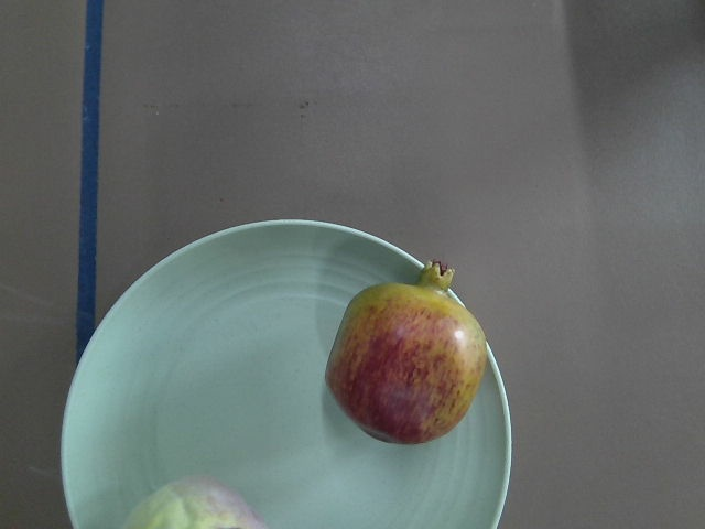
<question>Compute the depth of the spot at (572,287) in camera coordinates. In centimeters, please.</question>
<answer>30 cm.</answer>
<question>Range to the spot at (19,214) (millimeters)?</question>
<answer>296 mm.</answer>
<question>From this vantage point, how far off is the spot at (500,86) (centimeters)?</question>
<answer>31 cm.</answer>
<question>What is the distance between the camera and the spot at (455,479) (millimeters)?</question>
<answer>278 mm.</answer>
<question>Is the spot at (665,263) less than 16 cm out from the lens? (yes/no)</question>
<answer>No.</answer>
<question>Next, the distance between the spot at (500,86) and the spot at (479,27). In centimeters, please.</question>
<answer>4 cm.</answer>
